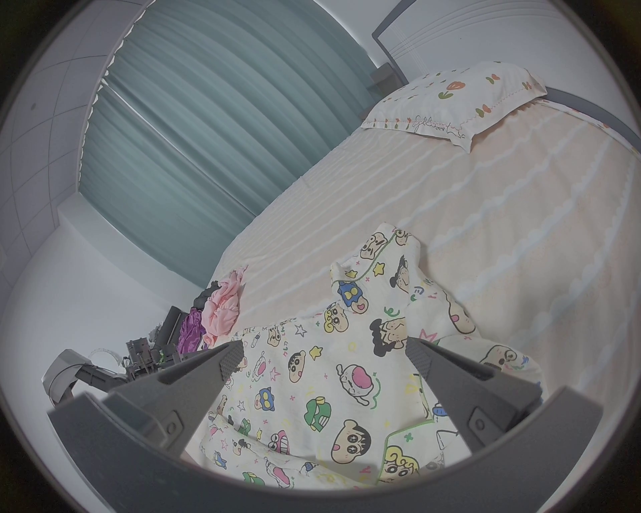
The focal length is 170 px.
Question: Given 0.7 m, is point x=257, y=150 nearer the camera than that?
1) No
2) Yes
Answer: 1)

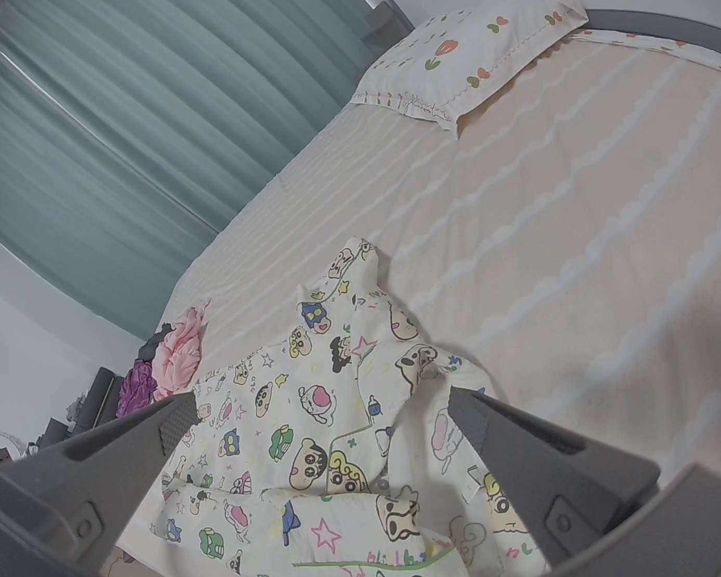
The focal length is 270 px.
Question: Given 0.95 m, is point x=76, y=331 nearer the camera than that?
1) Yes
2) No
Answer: 2)

